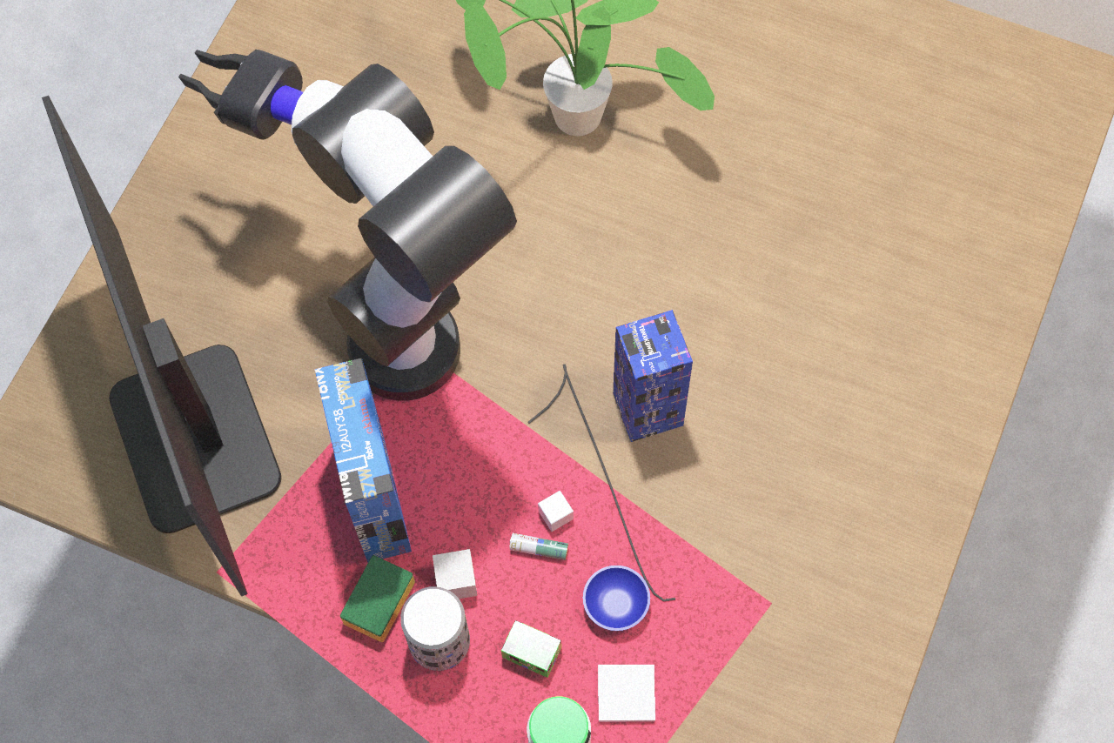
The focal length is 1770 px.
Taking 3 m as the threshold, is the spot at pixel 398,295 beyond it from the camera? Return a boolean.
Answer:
false
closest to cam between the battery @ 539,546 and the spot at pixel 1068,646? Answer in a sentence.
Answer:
That's the battery @ 539,546.
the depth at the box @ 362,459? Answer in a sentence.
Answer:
The depth is 1.98 m.
